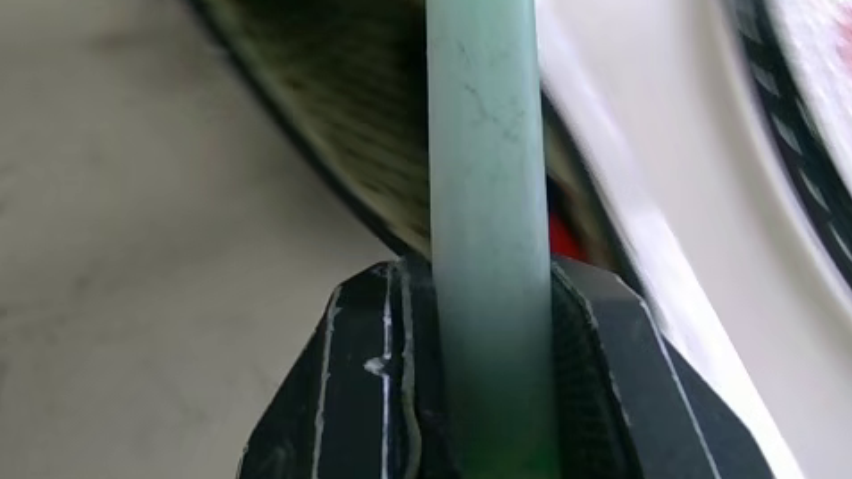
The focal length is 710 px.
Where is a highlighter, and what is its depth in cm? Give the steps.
Pixel: (483, 211)
Opposite edges: (432, 278), (550, 269)
Span in the image = √((550 - 432)² + (278 - 269)²) = 118 px
Real span ≈ 1.4 cm
Distance from the camera = focal length · real span / span in the image = 710 · 1.4 / 118 = 8.4 cm
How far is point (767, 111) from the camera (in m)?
0.309
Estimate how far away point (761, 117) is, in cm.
31.1
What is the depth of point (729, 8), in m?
0.322
